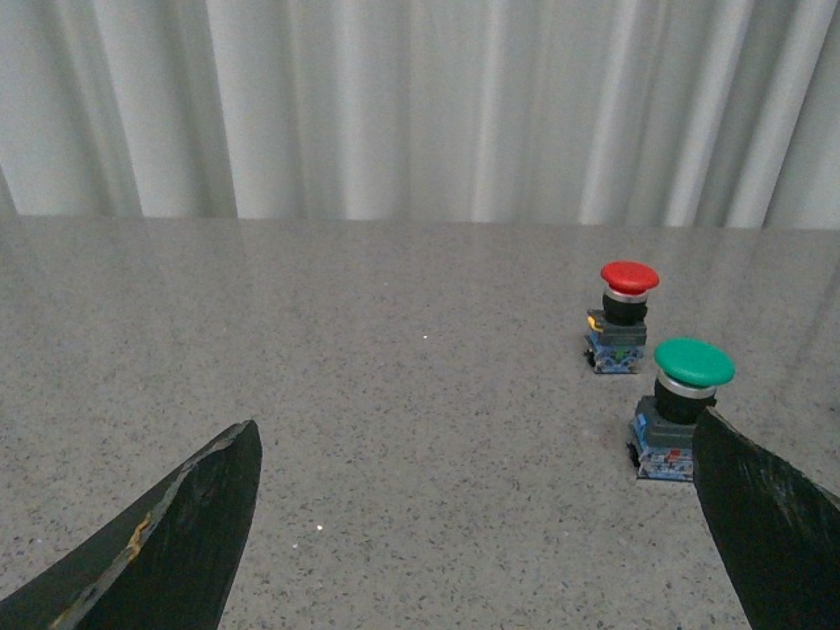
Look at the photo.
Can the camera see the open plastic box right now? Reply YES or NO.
NO.
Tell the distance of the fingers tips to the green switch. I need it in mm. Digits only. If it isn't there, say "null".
203
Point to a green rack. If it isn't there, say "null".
null
